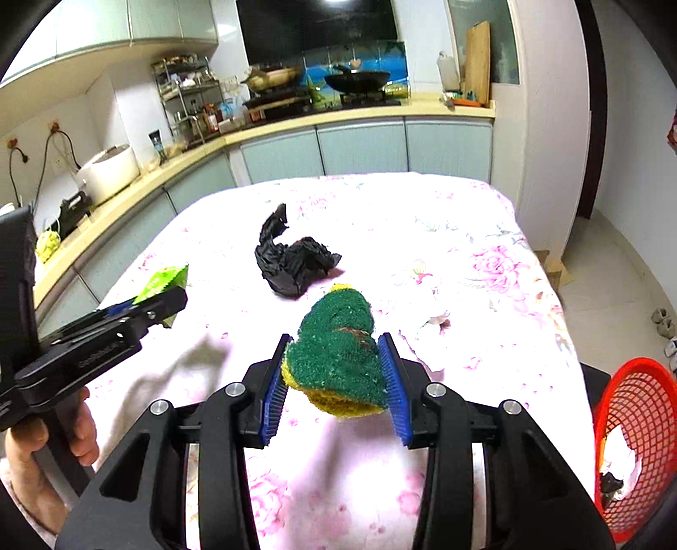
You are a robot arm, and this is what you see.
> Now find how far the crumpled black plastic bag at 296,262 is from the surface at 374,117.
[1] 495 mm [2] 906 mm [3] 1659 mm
[2] 906 mm
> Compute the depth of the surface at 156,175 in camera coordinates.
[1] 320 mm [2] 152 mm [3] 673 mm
[3] 673 mm
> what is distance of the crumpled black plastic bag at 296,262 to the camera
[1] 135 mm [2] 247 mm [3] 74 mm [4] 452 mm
[2] 247 mm
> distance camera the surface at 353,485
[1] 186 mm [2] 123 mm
[2] 123 mm
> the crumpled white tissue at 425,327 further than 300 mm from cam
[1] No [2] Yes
[1] No
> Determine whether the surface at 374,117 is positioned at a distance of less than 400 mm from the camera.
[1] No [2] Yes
[1] No
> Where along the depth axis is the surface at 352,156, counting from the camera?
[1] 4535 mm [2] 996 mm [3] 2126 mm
[2] 996 mm
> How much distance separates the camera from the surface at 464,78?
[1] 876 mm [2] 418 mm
[1] 876 mm
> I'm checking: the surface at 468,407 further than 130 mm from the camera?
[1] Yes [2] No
[2] No
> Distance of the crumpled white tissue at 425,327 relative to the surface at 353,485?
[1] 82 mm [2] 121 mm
[2] 121 mm
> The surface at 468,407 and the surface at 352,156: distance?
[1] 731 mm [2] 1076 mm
[2] 1076 mm
